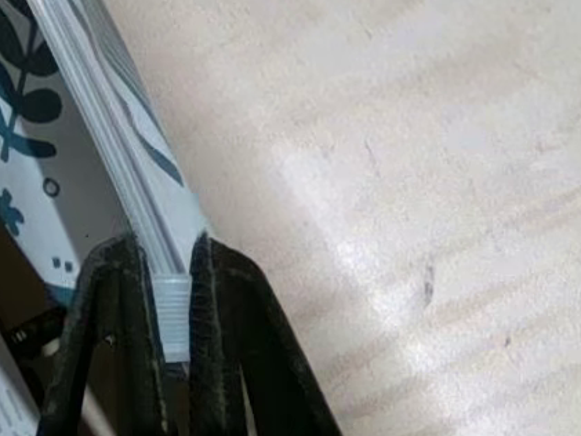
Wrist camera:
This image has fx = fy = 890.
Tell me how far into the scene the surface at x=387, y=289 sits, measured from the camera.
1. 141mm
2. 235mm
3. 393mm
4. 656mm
2
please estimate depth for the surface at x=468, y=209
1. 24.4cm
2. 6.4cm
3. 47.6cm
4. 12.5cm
1
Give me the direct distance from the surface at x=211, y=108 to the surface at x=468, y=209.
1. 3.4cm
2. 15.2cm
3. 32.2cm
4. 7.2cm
4
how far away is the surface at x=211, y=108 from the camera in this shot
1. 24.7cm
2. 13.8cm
1
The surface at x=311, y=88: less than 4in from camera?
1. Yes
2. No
2
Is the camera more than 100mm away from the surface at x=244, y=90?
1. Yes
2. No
1
